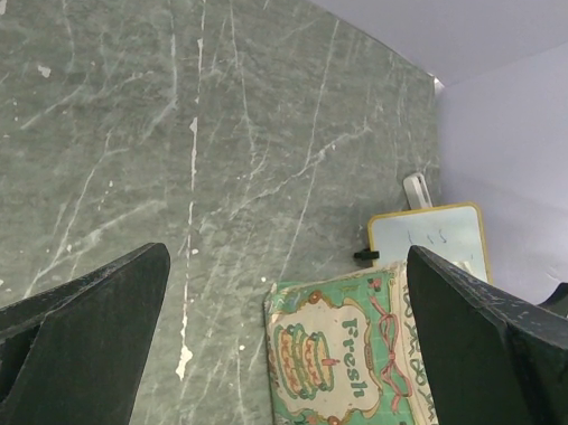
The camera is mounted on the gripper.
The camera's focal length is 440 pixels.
Tell me how far into the scene the point at <186, 104> sits, measured from the camera.
around 57.3 centimetres
Say whether the point at <397, 158> sits closer to the lens than the point at <211, 191> does. (Y/N)
N
How far is the point at <161, 7> from where the picture was taken?
around 56.8 centimetres
How far do you reckon the point at <264, 227> is from the point at <219, 276>?
around 10.1 centimetres
Range to the point at <264, 227>?
around 63.0 centimetres
distance from camera to the point at <468, 94>?
around 98.5 centimetres
Checking: how far is the point at <219, 276> from my camera right now?
around 57.3 centimetres
